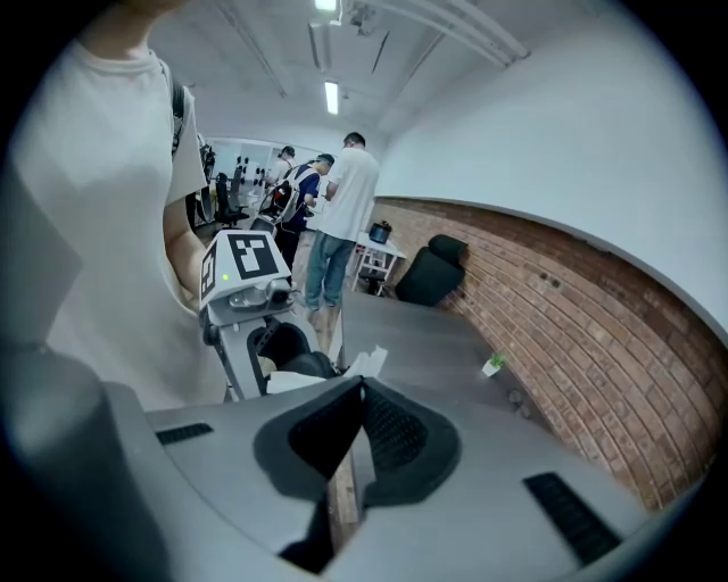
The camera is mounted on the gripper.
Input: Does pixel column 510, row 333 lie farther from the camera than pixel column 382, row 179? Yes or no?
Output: no
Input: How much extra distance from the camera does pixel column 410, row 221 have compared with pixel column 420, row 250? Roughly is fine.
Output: roughly 0.6 m
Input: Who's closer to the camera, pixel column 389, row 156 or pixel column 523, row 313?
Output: pixel column 523, row 313
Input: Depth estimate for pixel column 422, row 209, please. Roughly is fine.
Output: roughly 1.8 m
